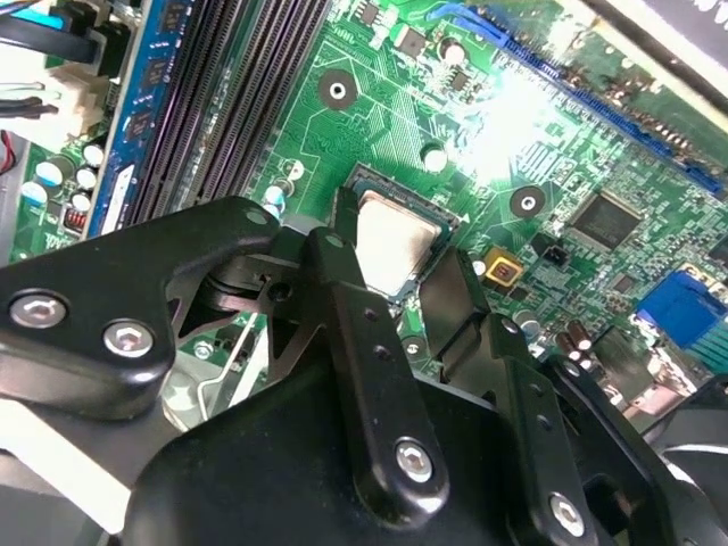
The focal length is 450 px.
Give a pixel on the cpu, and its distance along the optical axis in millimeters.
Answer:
(393, 237), 158 millimeters

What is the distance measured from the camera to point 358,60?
0.135m

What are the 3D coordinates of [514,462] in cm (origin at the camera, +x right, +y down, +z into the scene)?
(2.6, 3.3, 7.7)

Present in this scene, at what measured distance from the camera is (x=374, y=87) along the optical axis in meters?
0.139

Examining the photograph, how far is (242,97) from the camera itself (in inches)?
5.41

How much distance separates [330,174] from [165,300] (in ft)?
0.296

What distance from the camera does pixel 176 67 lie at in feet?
0.422

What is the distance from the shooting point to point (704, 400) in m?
0.130

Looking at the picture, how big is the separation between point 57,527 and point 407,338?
0.191 m

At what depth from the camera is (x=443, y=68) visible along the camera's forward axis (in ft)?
0.447

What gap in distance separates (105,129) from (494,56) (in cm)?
12.3

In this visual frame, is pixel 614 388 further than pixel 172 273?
Yes

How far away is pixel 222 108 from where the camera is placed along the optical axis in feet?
0.456

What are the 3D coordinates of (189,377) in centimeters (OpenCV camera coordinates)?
(-8.1, 5.0, 21.0)

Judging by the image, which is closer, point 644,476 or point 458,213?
point 644,476

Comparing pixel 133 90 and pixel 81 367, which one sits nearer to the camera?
pixel 81 367

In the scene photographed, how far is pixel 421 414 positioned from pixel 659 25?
7.1 cm

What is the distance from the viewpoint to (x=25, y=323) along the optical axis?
0.194 ft
